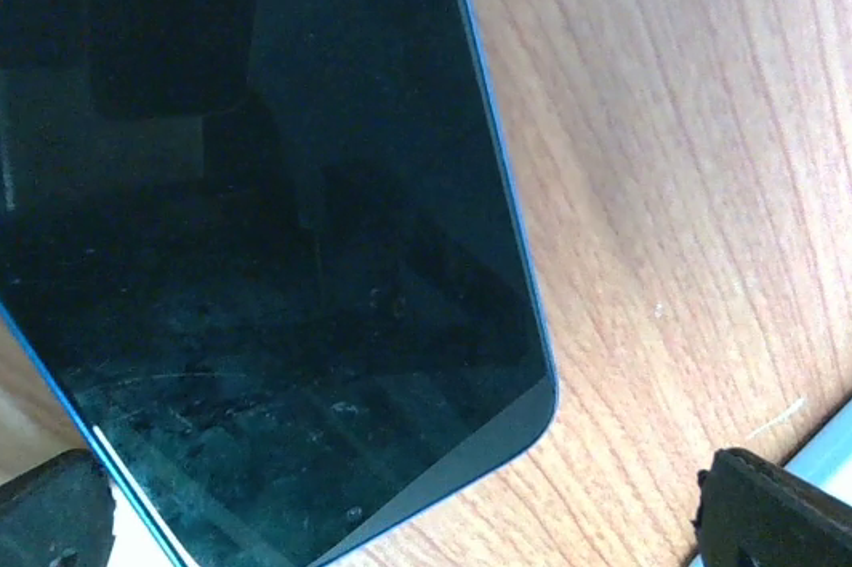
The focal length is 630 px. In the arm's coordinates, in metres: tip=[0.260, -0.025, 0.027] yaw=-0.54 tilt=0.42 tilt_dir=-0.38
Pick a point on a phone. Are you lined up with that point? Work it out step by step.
Phone: at (192, 120)
Going straight down, the gripper lands at: (369, 432)
Error right in the image ~ -0.022 m
Error up in the image ~ 0.054 m
Image right, in the arm's axes = (cos(yaw), sin(yaw)) = (cos(-0.54), sin(-0.54)) = (0.858, -0.514)
Image up, in the arm's axes = (-sin(yaw), cos(yaw)) = (0.514, 0.858)
Move = error right * image right + error up * image up = -0.022 * (0.858, -0.514) + 0.054 * (0.514, 0.858) = (0.009, 0.058) m
Target = tip + move = (0.260, -0.025) + (0.009, 0.058) = (0.269, 0.033) m
Distance to move = sqrt(0.009**2 + 0.058**2) = 0.059 m
Lined up (within 0.02 m)? 0.059 >= 0.02, so no
